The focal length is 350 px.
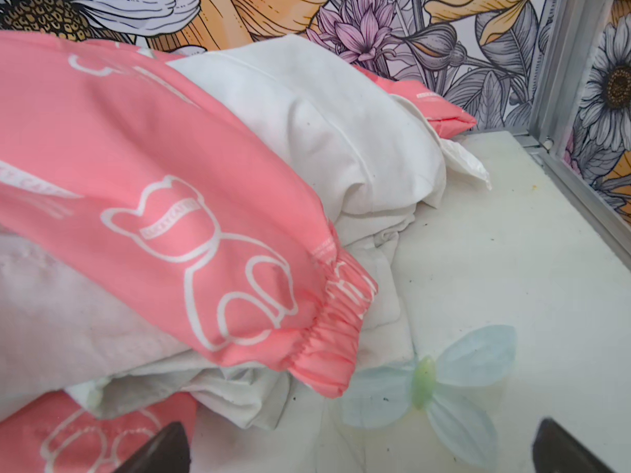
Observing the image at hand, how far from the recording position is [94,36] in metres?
0.41

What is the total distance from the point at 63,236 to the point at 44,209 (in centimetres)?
1.0

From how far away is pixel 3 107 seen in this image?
12.7 centimetres

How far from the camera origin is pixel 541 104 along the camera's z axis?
0.40 m

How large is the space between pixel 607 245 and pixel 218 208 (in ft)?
0.94

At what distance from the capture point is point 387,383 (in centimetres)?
19.9

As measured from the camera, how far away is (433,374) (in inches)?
7.79

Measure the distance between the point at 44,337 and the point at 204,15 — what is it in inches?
14.38

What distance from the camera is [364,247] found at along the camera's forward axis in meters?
0.26

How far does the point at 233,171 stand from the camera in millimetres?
140

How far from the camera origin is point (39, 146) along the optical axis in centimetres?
12.0

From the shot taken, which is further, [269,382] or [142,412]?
[269,382]

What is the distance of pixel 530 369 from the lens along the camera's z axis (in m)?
0.19

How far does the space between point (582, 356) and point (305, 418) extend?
0.17m

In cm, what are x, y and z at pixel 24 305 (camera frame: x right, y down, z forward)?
(-8.9, 2.0, 12.1)

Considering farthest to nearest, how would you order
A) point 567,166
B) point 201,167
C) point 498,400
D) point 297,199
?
point 567,166
point 498,400
point 297,199
point 201,167

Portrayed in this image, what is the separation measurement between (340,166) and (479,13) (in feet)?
0.98

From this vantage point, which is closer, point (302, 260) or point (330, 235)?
point (302, 260)

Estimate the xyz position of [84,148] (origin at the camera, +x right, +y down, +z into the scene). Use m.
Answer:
(-0.070, -0.025, 0.119)

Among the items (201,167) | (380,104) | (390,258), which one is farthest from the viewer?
(390,258)

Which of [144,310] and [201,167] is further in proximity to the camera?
[201,167]

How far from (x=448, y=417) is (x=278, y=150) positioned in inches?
6.42

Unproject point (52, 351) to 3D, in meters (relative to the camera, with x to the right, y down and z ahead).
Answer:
(-0.078, 0.033, 0.116)
